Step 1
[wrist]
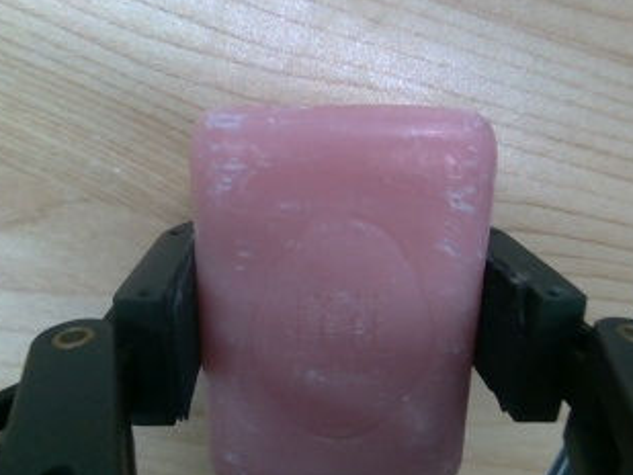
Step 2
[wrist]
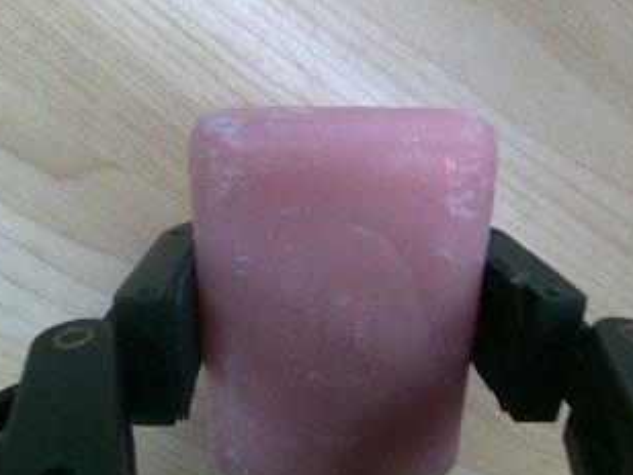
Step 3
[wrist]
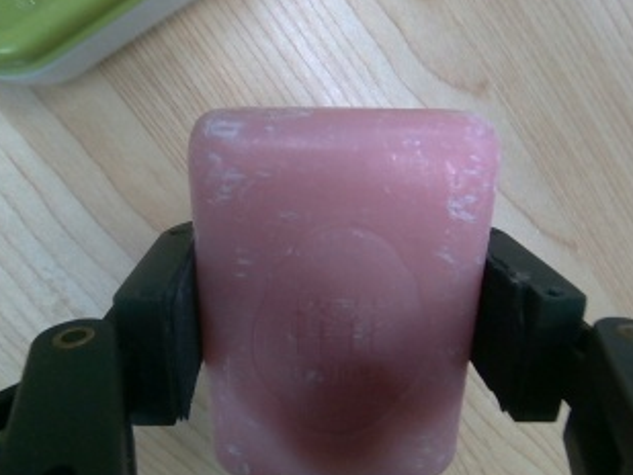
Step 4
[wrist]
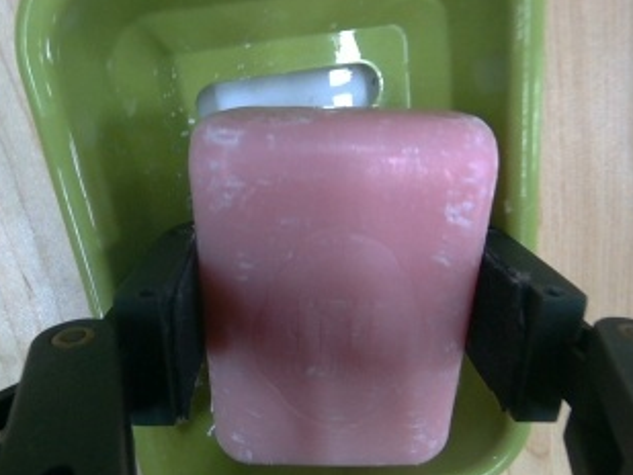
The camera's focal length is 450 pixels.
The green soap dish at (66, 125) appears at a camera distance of 76 mm.
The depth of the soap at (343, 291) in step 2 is 75 mm.
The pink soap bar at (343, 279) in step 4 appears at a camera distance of 70 mm.
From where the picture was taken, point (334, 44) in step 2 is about 117 mm away.
